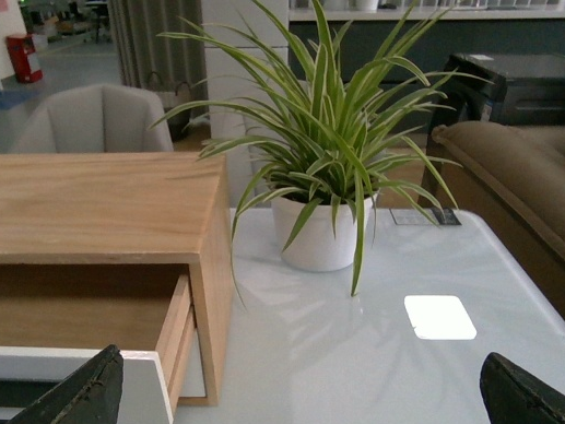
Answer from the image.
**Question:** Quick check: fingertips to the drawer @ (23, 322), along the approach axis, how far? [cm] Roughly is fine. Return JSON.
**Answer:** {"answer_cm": 27}

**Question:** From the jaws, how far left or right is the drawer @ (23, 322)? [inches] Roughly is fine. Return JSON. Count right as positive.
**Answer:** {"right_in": -10}

